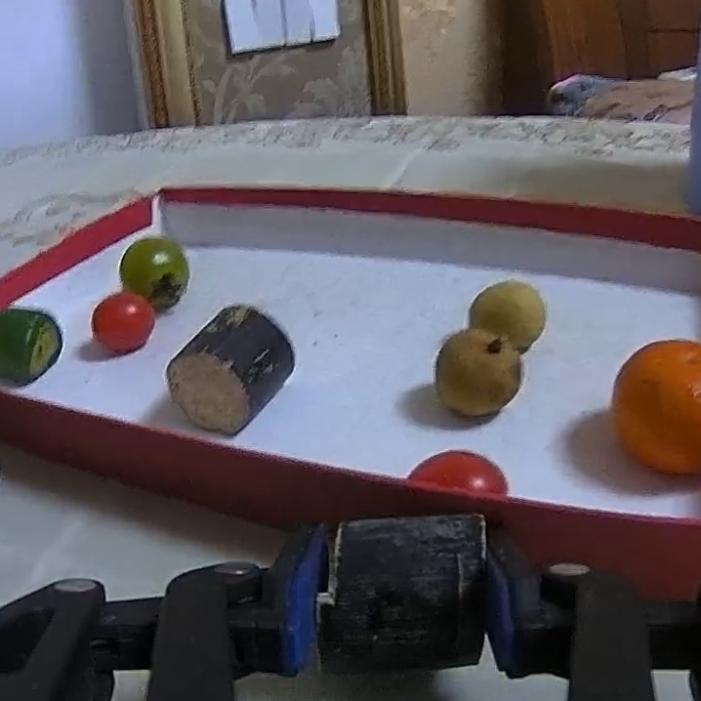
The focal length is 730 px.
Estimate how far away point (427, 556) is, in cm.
12.6
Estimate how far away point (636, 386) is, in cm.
21.0
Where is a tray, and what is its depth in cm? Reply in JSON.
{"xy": [363, 275], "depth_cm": 34.7}
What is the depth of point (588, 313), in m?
0.299
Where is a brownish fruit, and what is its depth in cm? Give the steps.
Position in the image: (477, 372)
Edges: (437, 360), (520, 388)
Span in pixels = √((520 - 437)² + (388 - 360)²) = 88 px
Physical span ≈ 2.9 cm
Depth = focal length × physical span / span in pixels = 730 × 2.9 / 88 = 24.1 cm
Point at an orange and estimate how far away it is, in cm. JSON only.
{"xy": [678, 398], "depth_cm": 20.0}
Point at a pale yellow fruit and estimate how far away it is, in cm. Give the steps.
Position in the image: (510, 310)
Edges: (478, 294), (543, 327)
Span in pixels = √((543 - 478)² + (327 - 294)²) = 73 px
Physical span ≈ 2.8 cm
Depth = focal length × physical span / span in pixels = 730 × 2.8 / 73 = 28.0 cm
